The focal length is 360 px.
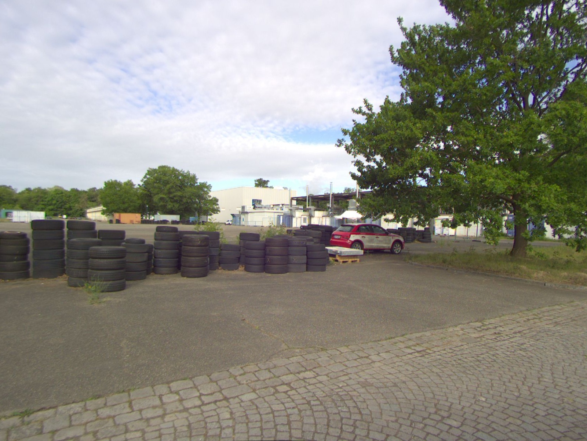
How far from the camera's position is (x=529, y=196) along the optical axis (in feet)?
32.4

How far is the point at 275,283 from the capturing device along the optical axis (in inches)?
337

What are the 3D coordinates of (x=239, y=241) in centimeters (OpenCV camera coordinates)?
(-169, 64, 1120)

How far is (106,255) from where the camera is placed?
673 cm

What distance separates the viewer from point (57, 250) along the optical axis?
325 inches

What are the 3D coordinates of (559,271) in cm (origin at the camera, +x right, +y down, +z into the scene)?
(781, 144, 1093)

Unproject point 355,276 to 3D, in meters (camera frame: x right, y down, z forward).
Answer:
(1.70, 1.49, 10.10)

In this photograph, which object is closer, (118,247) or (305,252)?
(118,247)

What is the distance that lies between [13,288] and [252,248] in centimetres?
571

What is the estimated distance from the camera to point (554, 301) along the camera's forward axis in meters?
7.89

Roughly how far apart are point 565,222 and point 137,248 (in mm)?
11133

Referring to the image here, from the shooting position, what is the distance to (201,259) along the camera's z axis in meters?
9.04

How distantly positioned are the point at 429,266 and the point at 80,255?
436 inches

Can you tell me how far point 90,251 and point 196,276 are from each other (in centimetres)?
281

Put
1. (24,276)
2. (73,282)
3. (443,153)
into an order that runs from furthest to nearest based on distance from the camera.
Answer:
1. (443,153)
2. (24,276)
3. (73,282)

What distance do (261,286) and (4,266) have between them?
5.67 m

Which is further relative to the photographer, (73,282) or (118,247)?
(118,247)

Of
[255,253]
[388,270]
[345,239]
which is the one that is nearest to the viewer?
[255,253]

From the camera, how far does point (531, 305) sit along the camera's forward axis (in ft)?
24.1

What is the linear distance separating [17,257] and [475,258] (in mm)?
14009

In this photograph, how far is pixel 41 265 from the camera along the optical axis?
8.01 m

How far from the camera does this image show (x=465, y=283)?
973 cm

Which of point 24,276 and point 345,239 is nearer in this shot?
point 24,276
